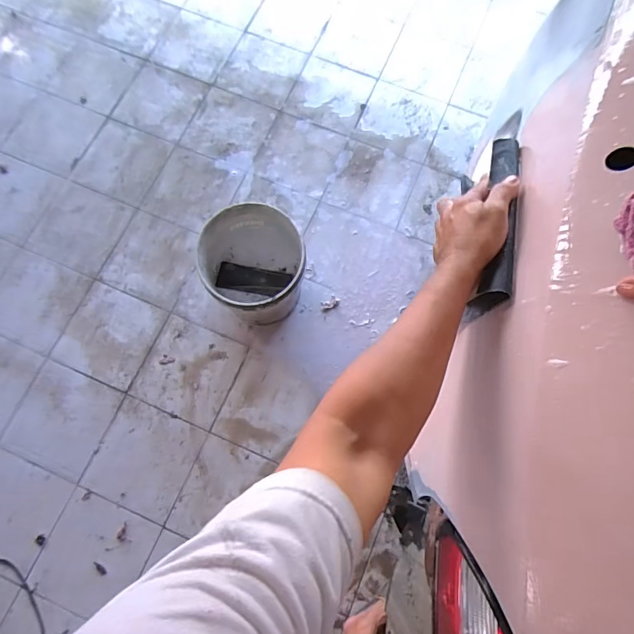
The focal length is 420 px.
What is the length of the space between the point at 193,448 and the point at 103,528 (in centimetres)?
33.9

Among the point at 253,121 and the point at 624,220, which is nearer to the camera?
the point at 624,220

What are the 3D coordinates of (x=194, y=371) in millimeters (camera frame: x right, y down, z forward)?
(-405, 180, 1375)

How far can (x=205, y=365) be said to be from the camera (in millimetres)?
1380

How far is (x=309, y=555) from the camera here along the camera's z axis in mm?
226

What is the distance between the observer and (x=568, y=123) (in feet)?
1.550

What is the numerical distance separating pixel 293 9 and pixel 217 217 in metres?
1.209

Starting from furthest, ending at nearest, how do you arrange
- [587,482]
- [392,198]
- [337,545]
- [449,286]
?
1. [392,198]
2. [449,286]
3. [587,482]
4. [337,545]

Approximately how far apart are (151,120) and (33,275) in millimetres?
728

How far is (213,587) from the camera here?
190mm

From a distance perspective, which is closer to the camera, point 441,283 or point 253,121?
point 441,283

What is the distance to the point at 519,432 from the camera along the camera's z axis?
0.372m

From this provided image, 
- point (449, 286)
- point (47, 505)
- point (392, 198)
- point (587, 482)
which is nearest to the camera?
point (587, 482)

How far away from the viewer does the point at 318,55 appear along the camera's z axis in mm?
1713

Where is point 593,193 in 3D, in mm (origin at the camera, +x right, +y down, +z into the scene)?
(258, -115, 390)

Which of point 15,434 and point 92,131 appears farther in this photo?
point 92,131

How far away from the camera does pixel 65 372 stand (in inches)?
53.35

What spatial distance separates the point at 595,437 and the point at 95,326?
4.721ft

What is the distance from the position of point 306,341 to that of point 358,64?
1.175 metres

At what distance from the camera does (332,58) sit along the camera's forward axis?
5.607 feet

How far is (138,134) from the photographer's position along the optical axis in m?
1.601

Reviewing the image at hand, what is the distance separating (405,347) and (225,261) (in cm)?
100.2

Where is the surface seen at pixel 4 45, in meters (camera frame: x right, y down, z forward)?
(-1.291, -1.121, 1.721)
